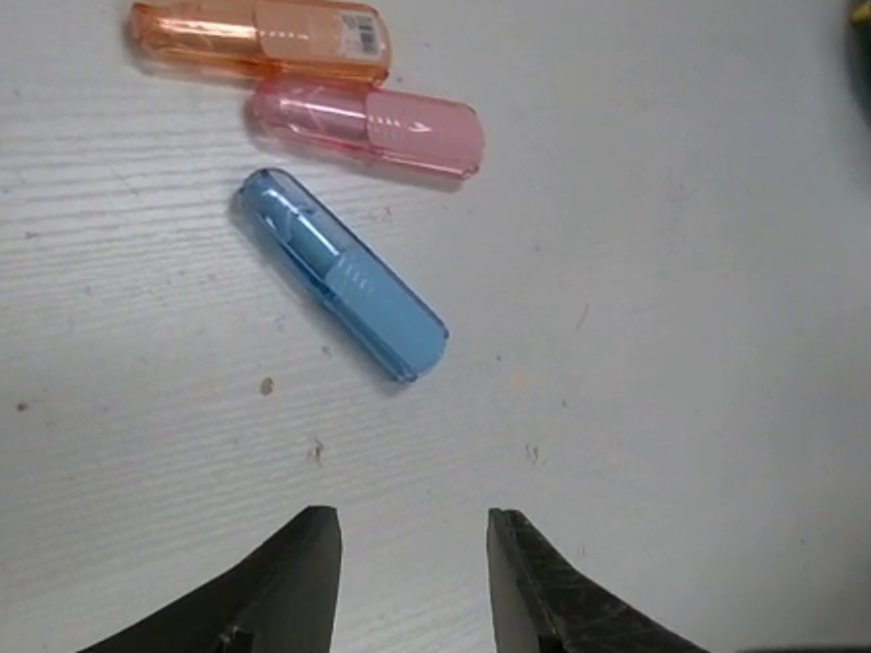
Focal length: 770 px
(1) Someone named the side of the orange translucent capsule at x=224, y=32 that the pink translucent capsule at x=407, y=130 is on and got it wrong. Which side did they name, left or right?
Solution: left
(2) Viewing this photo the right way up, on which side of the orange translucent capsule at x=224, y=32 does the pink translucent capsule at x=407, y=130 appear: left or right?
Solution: right
